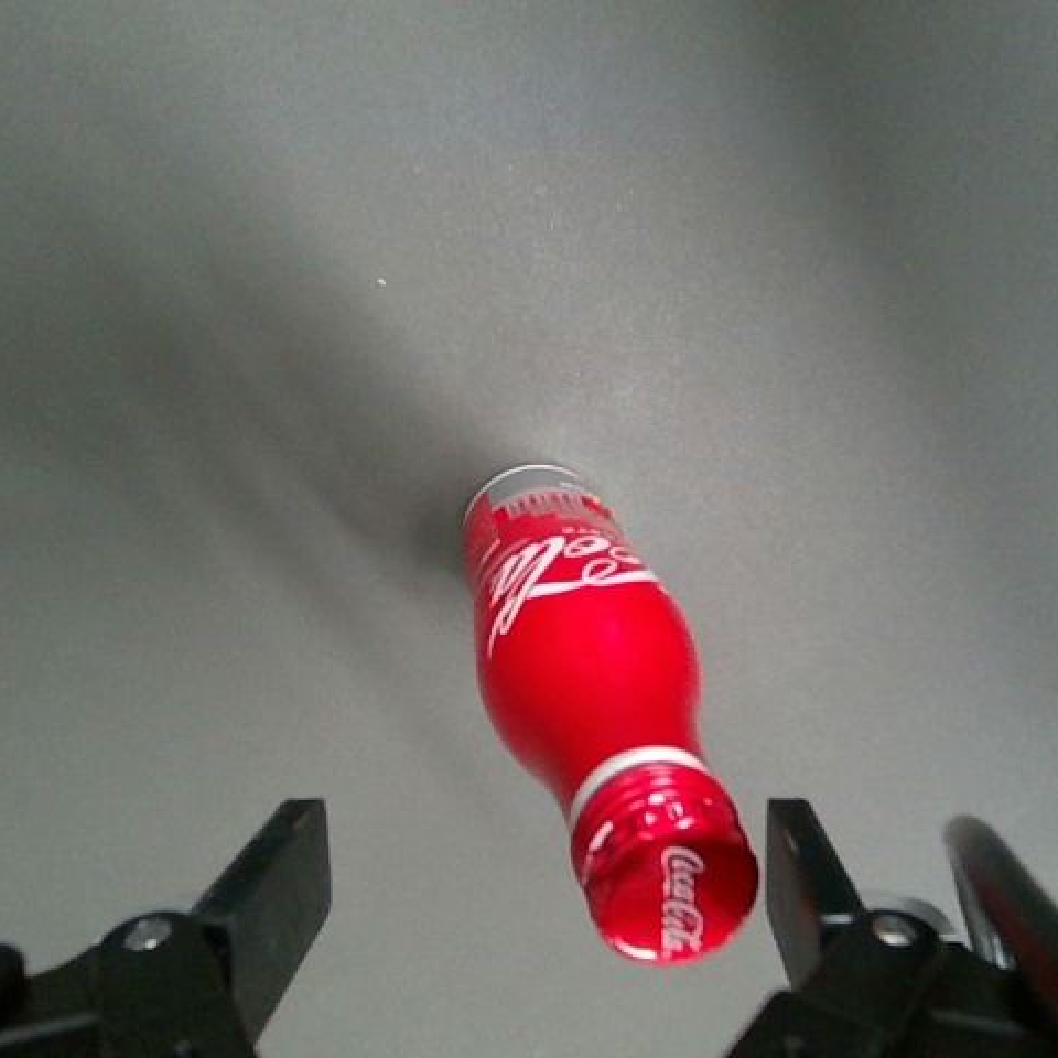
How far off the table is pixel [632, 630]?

12.0 centimetres.

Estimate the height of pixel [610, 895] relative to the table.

16.9 centimetres.

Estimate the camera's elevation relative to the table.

27.4 centimetres.

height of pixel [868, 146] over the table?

0.0 centimetres.

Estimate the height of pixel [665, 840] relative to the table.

16.8 centimetres.

